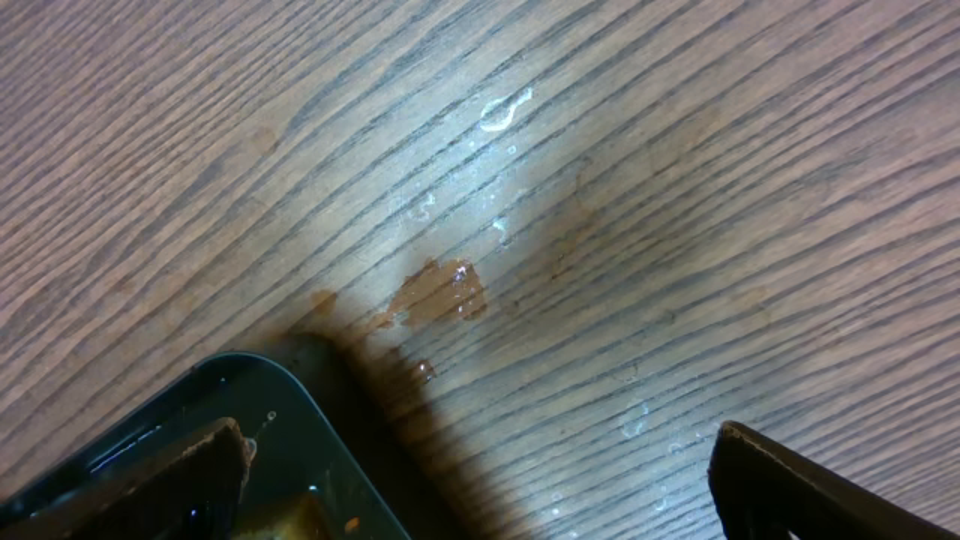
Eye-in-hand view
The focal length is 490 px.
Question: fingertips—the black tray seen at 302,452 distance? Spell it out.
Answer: thirteen centimetres

